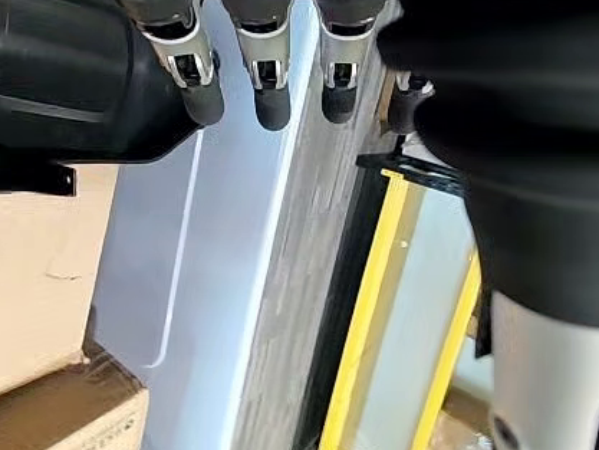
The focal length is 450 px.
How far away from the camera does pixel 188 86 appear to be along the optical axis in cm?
15.3

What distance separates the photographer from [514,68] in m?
0.051

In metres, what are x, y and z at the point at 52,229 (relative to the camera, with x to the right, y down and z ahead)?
(-0.147, 0.002, 0.266)

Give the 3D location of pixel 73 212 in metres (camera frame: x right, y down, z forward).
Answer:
(-0.137, -0.008, 0.273)

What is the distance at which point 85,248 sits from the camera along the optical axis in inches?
11.49

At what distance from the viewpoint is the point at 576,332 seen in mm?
60

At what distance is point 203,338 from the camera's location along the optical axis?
367 mm

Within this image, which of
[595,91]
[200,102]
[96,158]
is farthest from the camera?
[96,158]

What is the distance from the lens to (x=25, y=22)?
18.9cm

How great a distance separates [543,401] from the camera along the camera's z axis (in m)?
0.066

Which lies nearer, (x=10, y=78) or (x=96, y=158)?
(x=10, y=78)

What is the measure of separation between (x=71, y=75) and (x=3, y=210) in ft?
0.269

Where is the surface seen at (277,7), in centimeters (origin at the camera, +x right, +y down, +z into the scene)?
(-0.6, -6.0, 12.4)

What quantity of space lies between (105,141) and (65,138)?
2.3 centimetres

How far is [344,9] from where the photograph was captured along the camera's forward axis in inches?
4.64

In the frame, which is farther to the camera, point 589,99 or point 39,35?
point 39,35

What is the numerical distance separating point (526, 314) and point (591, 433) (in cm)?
1.8

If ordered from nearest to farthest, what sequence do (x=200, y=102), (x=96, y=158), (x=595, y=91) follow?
(x=595, y=91) → (x=200, y=102) → (x=96, y=158)

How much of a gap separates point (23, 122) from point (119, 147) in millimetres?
55

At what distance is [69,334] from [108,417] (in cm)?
6.7

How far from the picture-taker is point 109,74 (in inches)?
9.11

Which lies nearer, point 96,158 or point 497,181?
point 497,181

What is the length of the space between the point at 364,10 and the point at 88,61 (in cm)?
15.7
